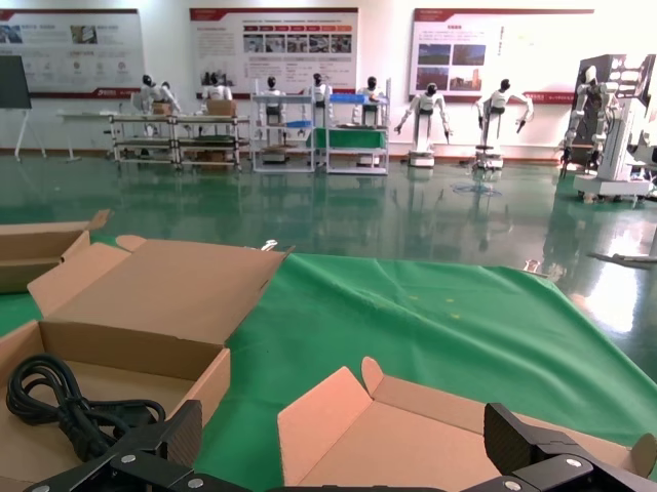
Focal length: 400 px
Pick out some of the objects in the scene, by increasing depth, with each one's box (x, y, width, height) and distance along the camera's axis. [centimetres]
- coiled black power cable: [6, 354, 159, 107], 33.7 cm
- open cardboard box: [278, 358, 379, 133], 37.8 cm
- open cardboard box: [0, 236, 286, 256], 47.0 cm
- open cardboard box: [0, 210, 111, 83], 77.0 cm
- white humanoid robot: [562, 66, 89, 132], 382.1 cm
- white humanoid robot: [474, 79, 60, 91], 464.2 cm
- white humanoid robot: [394, 83, 59, 84], 470.4 cm
- blue plastic bin: [330, 93, 38, 12], 473.4 cm
- white humanoid robot: [352, 76, 35, 90], 487.2 cm
- white humanoid robot: [302, 73, 32, 54], 496.8 cm
- open cardboard box: [206, 99, 31, 18], 501.9 cm
- wall poster board: [409, 8, 184, 97], 512.0 cm
- white humanoid robot: [258, 76, 28, 88], 521.2 cm
- white humanoid robot: [201, 73, 32, 41], 529.7 cm
- open cardboard box: [153, 102, 19, 13], 529.8 cm
- wall poster board: [190, 8, 168, 89], 543.1 cm
- wall poster board: [0, 9, 144, 89], 558.9 cm

